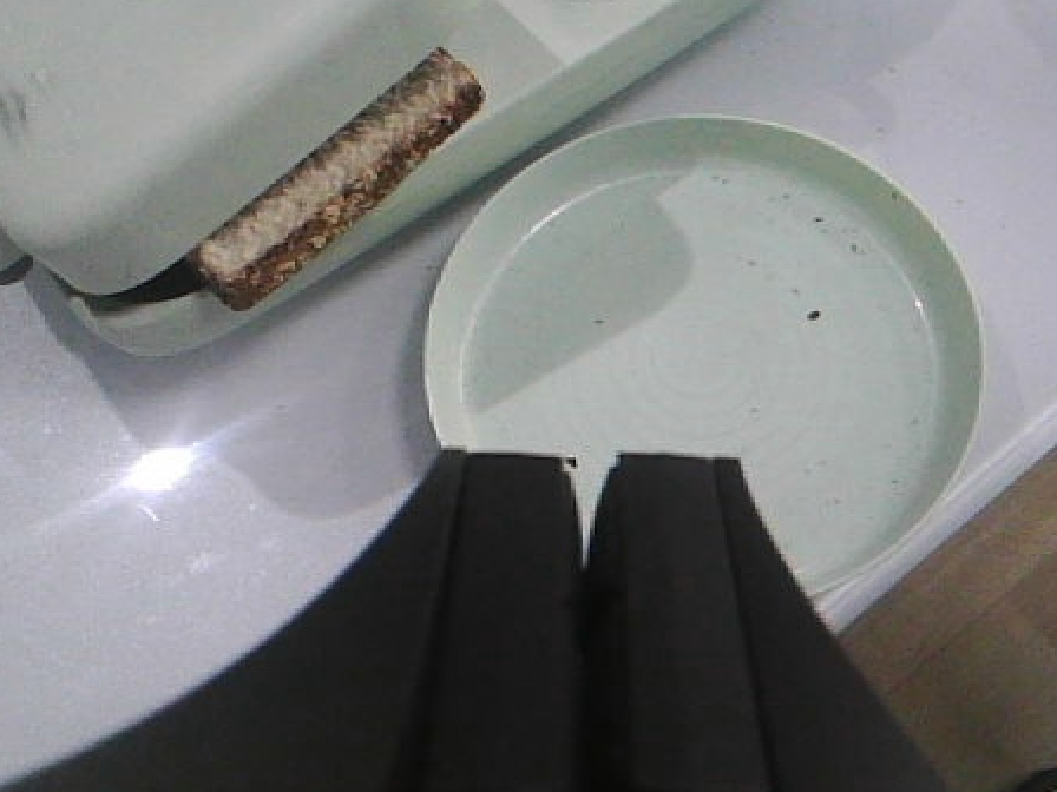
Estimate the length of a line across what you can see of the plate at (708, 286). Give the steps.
Actual span ≈ 18.2 cm
Opposite edges: (462, 238), (972, 422)
Apparent span = √((972 - 462)² + (422 - 238)²) = 542 px
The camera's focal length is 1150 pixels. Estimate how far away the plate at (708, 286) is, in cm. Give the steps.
Depth = focal length · actual span / apparent span = 1150 · 18.2 / 542 = 38.6 cm
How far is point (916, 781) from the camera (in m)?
0.072
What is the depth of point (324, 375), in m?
0.410
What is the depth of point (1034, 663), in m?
1.067
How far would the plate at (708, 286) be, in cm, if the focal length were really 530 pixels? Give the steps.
Depth = focal length · actual span / apparent span = 530 · 18.2 / 542 = 17.8 cm
